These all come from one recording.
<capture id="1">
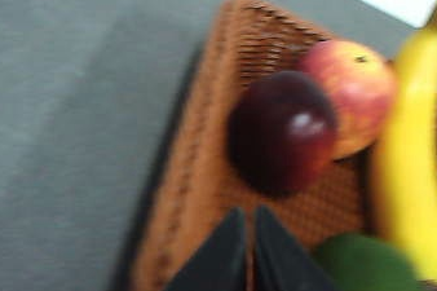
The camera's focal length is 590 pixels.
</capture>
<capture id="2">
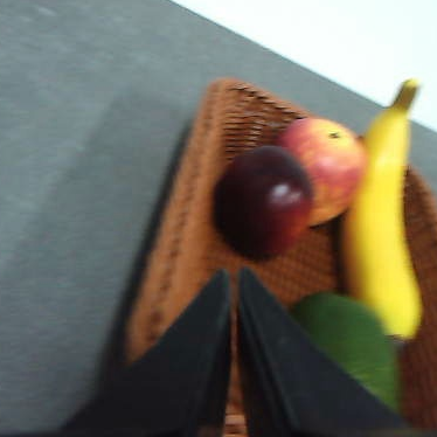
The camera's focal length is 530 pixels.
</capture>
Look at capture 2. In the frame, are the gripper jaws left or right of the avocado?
left
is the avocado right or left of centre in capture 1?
right
